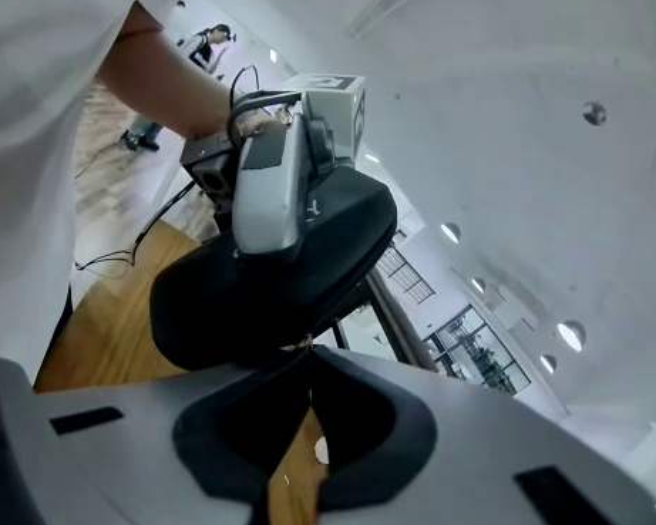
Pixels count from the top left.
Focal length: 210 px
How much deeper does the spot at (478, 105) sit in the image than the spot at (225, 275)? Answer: Estimated 83.4 in.
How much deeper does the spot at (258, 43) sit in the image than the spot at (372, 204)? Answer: Estimated 129.7 in.
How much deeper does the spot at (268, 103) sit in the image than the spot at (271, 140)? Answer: Estimated 0.8 in.
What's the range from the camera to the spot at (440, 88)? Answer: The spot at (440, 88) sits about 95.8 in away.
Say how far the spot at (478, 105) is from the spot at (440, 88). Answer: The distance is about 25.2 in.
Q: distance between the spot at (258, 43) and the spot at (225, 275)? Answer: Just about 248.2 in.
